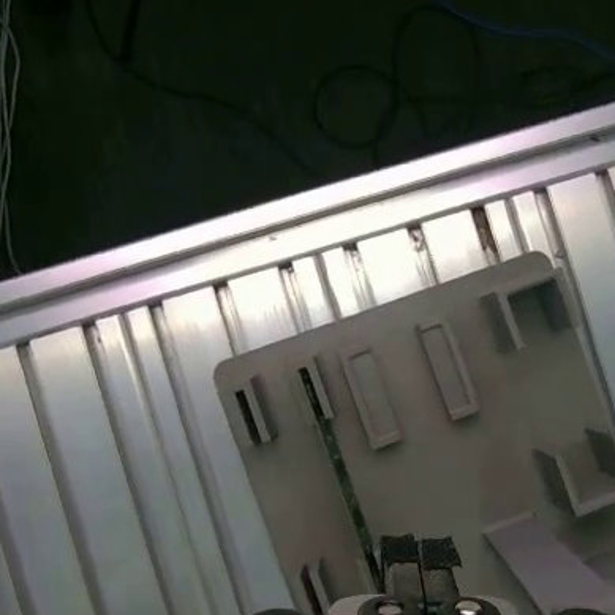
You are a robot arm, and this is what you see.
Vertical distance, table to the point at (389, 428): 1.7 centimetres
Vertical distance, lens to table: 37.0 centimetres
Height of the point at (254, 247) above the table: 0.0 centimetres
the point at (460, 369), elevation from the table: 2.0 centimetres
